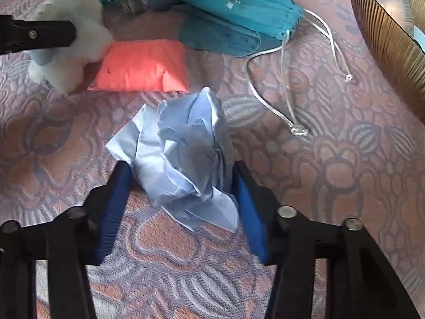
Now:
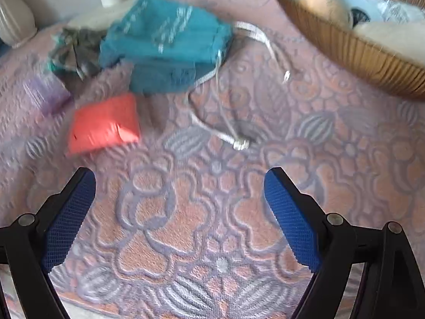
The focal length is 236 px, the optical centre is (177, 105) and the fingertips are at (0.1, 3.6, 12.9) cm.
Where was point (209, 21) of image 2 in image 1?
out of view
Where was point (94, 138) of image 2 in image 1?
[132, 77]
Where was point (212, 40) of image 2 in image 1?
[285, 15]
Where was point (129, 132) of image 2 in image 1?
[177, 81]
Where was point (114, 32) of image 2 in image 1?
out of view
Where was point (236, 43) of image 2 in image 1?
[299, 29]
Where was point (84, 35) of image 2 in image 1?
out of view
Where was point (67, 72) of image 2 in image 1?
[109, 1]
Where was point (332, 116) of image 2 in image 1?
[379, 130]
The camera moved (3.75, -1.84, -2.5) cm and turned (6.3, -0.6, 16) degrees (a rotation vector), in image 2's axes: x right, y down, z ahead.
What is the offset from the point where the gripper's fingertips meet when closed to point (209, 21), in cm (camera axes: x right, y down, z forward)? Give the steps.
Match in image 1: out of view, so can't triangulate
Depth ≈ 21.8 cm
Right of the camera ≈ 3.1 cm
Down from the camera ≈ -8.2 cm
Offset = (right, down, depth) - fingertips = (3.1, -8.2, 21.8) - (0.1, 3.6, 12.9) = (3.0, -11.8, 8.9) cm
Would closing now pinch that exact spot? no
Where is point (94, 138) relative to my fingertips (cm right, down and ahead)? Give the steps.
Match in image 1: (132, 77)
Lens distortion: too large to triangulate
Depth ≈ 17.2 cm
Right of the camera ≈ -6.4 cm
Down from the camera ≈ 2.5 cm
Offset = (right, down, depth) - fingertips = (-6.4, 2.5, 17.2) - (0.1, 3.6, 12.9) = (-6.5, -1.1, 4.3) cm
Would closing now pinch that exact spot? no
